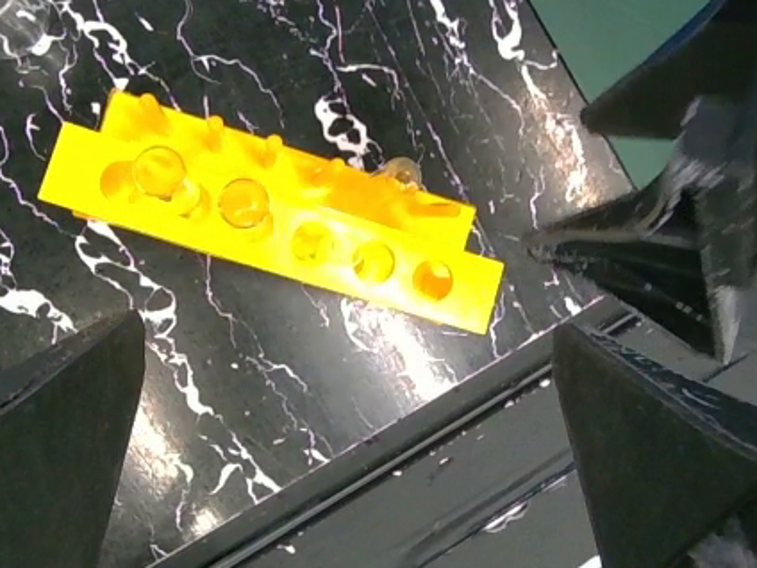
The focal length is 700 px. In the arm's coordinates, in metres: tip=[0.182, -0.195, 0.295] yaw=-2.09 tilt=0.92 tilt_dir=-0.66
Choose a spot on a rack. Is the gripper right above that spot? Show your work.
Rack: pixel (272, 209)
Where the gripper would land: (271, 292)
Error right in the picture ≈ -0.006 m
Error up in the picture ≈ 0.043 m
Picture right, in the arm's axes = (cos(yaw), sin(yaw)) = (cos(-2.09), sin(-2.09)) = (-0.496, -0.868)
Picture up, in the arm's axes = (-sin(yaw), cos(yaw)) = (0.868, -0.496)
Move = error right · picture right + error up · picture up = -0.006 · (-0.496, -0.868) + 0.043 · (0.868, -0.496) = (0.040, -0.016) m
Goal = tip + move = (0.182, -0.195) + (0.040, -0.016) = (0.222, -0.211) m
Length of the move = √(0.040² + (-0.016)²) = 0.043 m
Lined up (within 0.02 m)? 0.043 ≥ 0.02, so no
